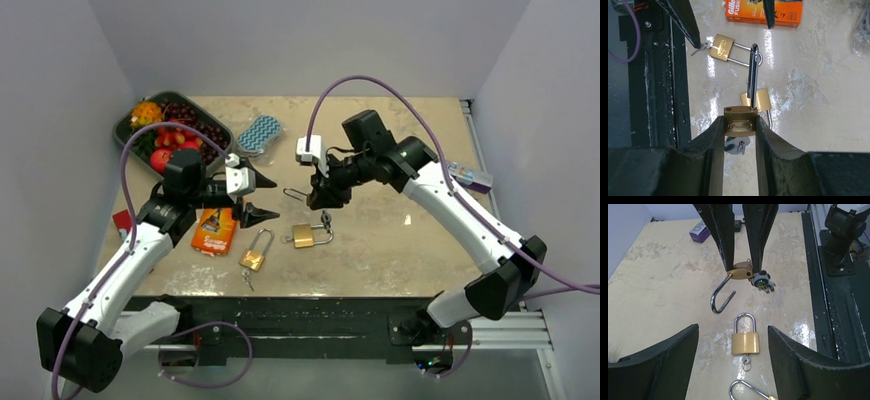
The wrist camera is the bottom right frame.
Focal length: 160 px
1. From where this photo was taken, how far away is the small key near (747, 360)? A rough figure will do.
I'd estimate 36 cm.
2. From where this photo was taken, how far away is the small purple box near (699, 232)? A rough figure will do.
I'd estimate 59 cm.
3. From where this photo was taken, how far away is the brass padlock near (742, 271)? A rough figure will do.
I'd estimate 18 cm.
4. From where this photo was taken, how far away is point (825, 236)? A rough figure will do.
I'd estimate 53 cm.
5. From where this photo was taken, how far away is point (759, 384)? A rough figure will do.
I'd estimate 34 cm.
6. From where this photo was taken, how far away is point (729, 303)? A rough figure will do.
I'd estimate 46 cm.
